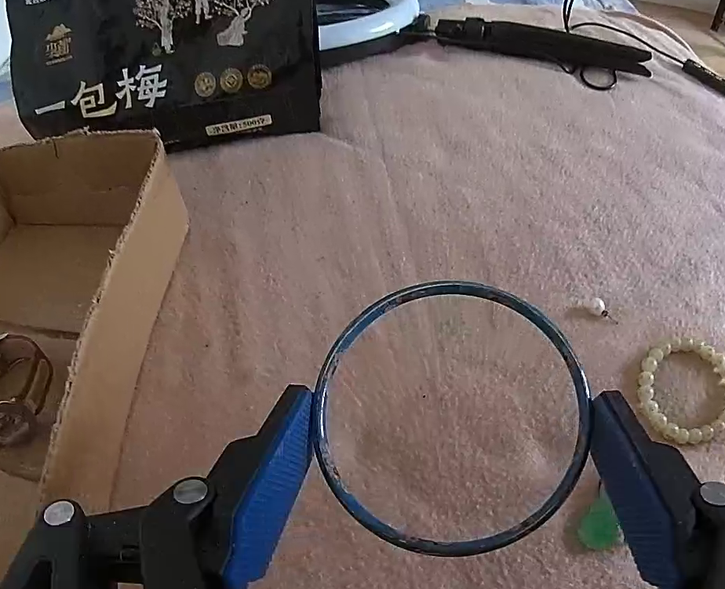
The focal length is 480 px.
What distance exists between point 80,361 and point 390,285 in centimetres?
15.2

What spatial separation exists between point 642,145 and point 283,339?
0.30m

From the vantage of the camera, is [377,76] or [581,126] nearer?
[581,126]

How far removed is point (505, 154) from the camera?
0.31 m

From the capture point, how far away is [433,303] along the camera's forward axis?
0.24 meters

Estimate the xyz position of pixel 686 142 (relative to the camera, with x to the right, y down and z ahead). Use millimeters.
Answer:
(262, -126, 317)

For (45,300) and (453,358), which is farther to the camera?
(45,300)

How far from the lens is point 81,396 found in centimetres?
15.6

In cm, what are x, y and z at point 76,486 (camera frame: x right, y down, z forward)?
(-11.0, 7.1, 14.8)

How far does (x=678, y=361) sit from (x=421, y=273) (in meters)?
0.14

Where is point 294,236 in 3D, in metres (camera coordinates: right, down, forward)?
(-0.038, -0.032, 0.268)

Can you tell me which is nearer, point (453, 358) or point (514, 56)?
point (453, 358)

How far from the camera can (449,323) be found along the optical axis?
0.751 ft

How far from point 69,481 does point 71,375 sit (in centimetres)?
3.9

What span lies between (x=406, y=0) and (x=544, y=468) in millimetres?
443

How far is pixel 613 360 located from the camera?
0.21m

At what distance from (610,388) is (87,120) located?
36.9cm

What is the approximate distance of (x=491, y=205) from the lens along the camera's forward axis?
0.28 meters

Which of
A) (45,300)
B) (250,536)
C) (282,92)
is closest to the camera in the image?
(250,536)

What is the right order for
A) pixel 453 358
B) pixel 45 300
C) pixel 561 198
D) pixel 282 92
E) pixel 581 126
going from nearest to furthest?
pixel 453 358 < pixel 45 300 < pixel 561 198 < pixel 282 92 < pixel 581 126

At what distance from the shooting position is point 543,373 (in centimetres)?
20.9

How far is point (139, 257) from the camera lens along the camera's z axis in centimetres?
20.7

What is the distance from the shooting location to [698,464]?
0.567ft
